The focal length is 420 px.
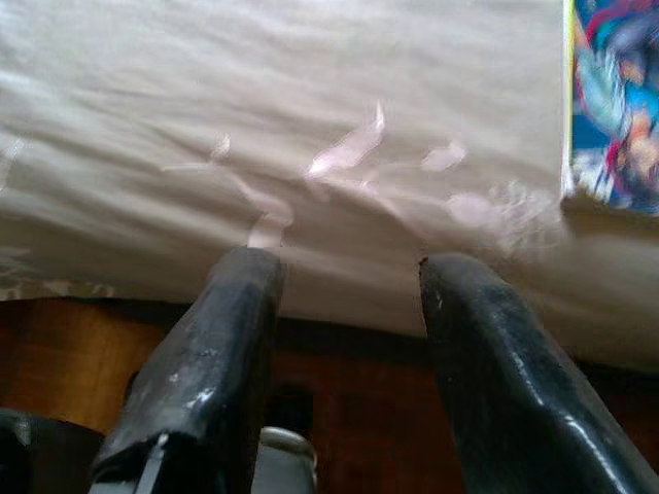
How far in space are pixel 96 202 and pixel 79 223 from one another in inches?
0.78

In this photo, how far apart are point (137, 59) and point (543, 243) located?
1.019 ft

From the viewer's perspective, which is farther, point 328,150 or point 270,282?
point 328,150

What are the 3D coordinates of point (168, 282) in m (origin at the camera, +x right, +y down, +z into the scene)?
(-0.116, 0.029, 0.304)

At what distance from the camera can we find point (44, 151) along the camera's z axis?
0.276 meters

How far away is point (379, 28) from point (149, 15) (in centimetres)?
17.2

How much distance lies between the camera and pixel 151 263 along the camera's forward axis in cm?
29.2

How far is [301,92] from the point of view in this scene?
290 millimetres

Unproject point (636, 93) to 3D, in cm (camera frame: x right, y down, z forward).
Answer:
(22.0, -10.6, 28.5)

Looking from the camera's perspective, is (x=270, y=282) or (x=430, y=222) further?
(x=430, y=222)

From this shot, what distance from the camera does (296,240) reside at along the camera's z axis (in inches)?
10.98

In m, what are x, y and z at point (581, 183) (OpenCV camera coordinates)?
(0.168, -0.039, 0.266)

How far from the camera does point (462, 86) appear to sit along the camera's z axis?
0.965 feet

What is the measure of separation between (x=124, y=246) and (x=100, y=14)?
17.6cm

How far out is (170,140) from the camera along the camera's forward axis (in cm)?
27.8

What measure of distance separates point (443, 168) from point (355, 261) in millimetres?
87

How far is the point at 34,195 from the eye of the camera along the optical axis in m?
0.275

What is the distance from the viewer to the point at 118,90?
287 mm

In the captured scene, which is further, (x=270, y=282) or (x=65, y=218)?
(x=65, y=218)

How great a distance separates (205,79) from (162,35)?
5.2 centimetres

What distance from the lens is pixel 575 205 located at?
0.268 metres
